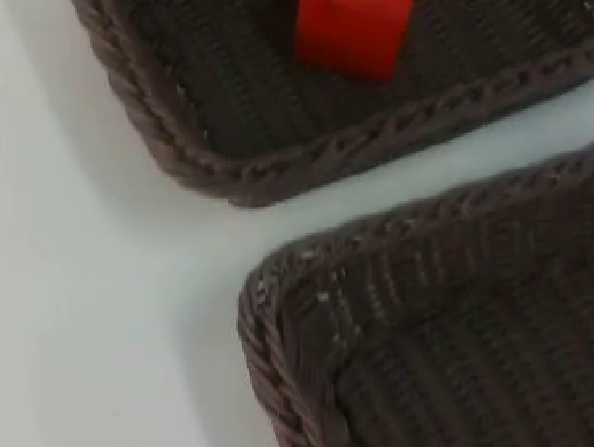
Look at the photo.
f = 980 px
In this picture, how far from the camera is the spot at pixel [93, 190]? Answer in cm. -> It's about 46.8 cm away.
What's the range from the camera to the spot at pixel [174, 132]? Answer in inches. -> The camera is 15.8 in from the spot at pixel [174, 132].
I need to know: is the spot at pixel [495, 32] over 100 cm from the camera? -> no
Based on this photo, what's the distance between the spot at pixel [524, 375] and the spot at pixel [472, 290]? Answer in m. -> It's about 0.044 m.
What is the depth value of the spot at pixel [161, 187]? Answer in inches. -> Approximately 18.6 in.
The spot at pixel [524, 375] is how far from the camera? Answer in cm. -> Depth: 42.3 cm.
